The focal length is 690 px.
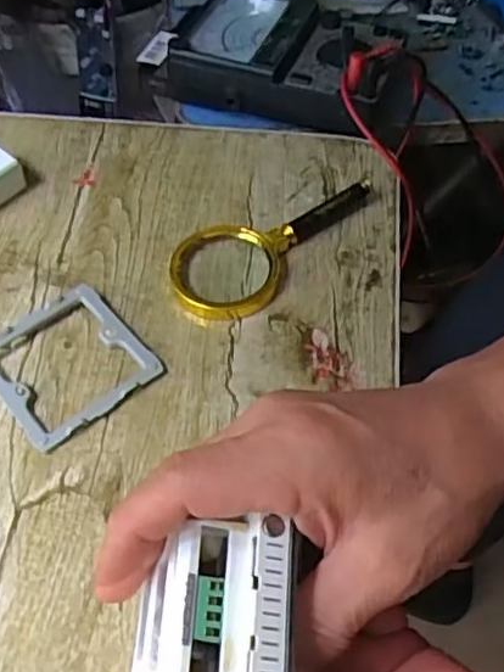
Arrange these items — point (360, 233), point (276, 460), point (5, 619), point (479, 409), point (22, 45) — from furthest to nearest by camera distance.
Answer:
1. point (22, 45)
2. point (360, 233)
3. point (5, 619)
4. point (479, 409)
5. point (276, 460)

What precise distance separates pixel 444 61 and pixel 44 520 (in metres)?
0.51

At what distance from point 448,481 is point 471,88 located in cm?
44.9

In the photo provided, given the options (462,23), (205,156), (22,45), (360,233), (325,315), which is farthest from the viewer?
(22,45)

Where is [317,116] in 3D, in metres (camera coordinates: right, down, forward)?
(0.049, -0.165, 0.532)

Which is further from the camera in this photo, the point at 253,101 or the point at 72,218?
the point at 253,101

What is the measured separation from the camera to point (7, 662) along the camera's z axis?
1.006 ft

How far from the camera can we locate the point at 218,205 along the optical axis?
0.49m

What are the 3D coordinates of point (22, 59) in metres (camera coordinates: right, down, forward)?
(-0.259, -0.312, 0.780)

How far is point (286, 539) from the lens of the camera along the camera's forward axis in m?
0.24

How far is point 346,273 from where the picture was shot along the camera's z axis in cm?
45.0

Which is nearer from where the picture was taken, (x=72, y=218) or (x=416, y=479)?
(x=416, y=479)

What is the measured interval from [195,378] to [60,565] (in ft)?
0.41

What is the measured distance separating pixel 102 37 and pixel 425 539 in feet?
2.47

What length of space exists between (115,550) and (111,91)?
28.76 inches

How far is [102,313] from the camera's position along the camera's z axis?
0.42m

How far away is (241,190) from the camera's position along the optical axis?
1.622 ft

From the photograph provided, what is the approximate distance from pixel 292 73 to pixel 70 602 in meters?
0.40

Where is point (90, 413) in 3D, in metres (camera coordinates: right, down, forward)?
(-0.090, 0.043, 0.381)

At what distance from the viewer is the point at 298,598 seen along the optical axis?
9.65 inches

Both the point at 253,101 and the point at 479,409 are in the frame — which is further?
the point at 253,101

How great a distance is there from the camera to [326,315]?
42.6cm

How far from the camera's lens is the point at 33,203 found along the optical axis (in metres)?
0.48
